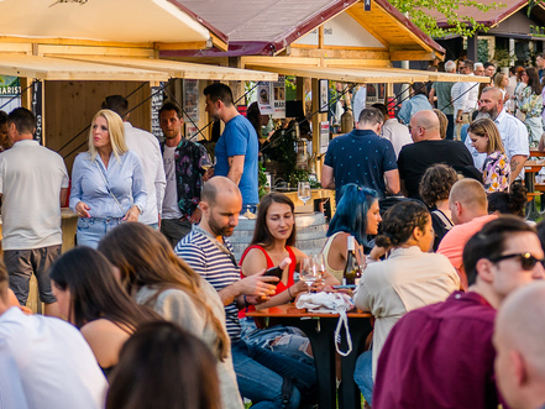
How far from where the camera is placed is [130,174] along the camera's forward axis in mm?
9994

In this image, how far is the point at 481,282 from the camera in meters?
4.05

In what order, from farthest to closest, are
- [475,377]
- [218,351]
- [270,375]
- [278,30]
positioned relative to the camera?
[278,30], [270,375], [218,351], [475,377]

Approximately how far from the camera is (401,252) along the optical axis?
21.0ft

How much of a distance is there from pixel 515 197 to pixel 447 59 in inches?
808

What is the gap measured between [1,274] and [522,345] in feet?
8.48

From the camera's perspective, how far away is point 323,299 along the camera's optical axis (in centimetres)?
709

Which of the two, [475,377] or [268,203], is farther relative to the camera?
[268,203]

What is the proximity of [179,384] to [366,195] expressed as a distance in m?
6.68

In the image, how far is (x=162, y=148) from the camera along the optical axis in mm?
13031

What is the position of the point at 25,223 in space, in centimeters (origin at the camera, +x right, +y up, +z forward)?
(-181, -14, 975)

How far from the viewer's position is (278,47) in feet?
45.8

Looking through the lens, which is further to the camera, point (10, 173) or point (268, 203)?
point (10, 173)

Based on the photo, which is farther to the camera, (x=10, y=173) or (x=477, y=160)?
(x=477, y=160)

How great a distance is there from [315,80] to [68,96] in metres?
4.10

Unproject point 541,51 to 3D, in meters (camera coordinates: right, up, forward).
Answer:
(6.76, 3.86, 31.63)

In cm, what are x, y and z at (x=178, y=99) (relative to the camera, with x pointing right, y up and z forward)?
(-105, 119, 1465)

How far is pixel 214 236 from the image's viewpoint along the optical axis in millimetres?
7477

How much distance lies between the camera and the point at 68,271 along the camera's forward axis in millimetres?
4684

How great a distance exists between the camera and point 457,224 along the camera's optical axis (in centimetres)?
742

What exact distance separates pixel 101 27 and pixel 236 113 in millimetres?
1775

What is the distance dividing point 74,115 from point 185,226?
354 centimetres

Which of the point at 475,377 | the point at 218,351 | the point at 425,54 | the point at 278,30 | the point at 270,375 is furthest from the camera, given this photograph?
the point at 425,54
